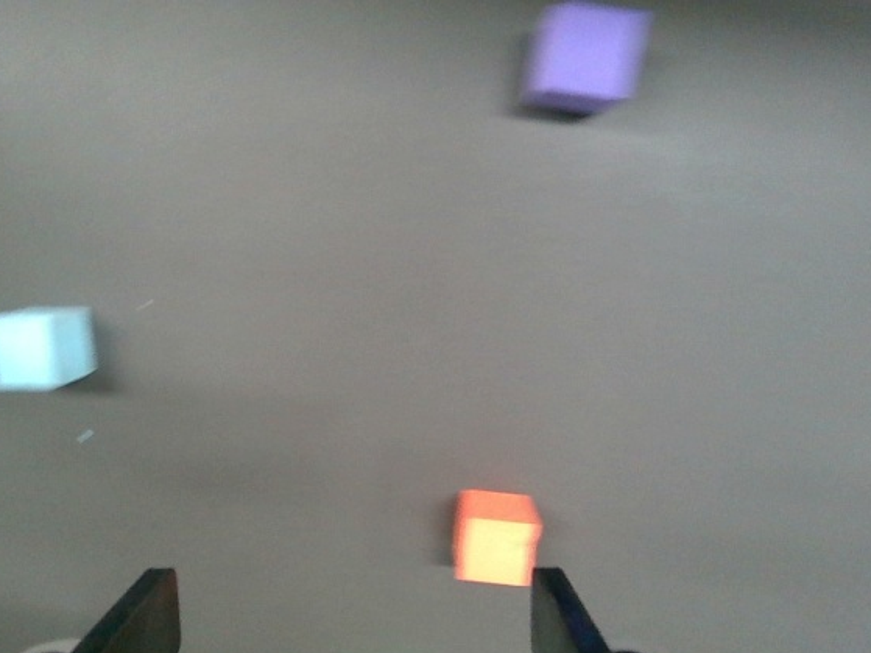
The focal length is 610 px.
Pulling the purple block located at (588,45) toward the side edge of the photo it's farthest from: right or left? Return JSON. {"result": "left"}
Would the horizontal pixel coordinate of the centre be smaller than that of the light blue block located at (38,346)? Return JSON. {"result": "no"}
One person says the purple block located at (588,45) is left of the light blue block located at (38,346) in the camera view; another says right. Which word did the mistaken person use: left or right? Return JSON. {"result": "left"}
If you scatter-plot the objects' pixel coordinates on matplotlib's default y-up axes without inverting them, which of the orange block located at (497,525) or the purple block located at (588,45) is plotted higher? Return JSON. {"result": "the orange block"}
